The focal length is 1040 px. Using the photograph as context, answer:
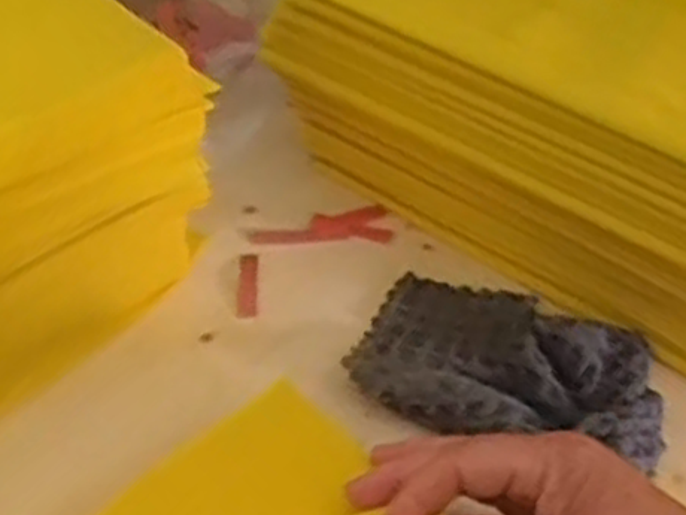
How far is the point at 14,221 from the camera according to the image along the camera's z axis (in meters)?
0.431

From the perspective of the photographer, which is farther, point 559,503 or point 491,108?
point 491,108

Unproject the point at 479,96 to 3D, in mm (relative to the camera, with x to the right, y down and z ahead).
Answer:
(65, -76, 490)

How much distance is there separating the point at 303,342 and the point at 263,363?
2.5 cm

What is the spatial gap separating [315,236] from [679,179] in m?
0.223

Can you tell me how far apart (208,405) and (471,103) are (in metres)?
0.189

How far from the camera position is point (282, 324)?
53.6 centimetres

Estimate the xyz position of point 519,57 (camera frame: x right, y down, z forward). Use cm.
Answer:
(8.2, -9.2, 47.8)

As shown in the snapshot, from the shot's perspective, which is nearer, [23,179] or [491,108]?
[23,179]

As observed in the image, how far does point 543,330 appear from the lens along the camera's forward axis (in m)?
0.498

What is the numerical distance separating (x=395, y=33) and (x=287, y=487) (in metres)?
0.222

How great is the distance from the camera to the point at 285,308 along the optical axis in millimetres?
544

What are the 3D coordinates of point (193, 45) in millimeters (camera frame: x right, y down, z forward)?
(-100, -142, 706)

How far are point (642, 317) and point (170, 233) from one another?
244mm

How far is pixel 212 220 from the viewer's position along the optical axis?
1.948 ft

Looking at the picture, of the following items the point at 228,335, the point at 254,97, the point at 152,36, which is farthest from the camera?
the point at 254,97

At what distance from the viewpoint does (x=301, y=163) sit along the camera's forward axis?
0.624 m

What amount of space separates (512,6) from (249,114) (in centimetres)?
18.7

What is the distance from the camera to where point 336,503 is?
411 mm

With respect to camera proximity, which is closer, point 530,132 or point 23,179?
point 23,179

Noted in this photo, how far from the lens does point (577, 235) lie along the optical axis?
510mm

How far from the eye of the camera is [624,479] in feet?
1.210

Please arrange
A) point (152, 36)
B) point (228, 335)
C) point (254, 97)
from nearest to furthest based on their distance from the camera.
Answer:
point (152, 36) < point (228, 335) < point (254, 97)
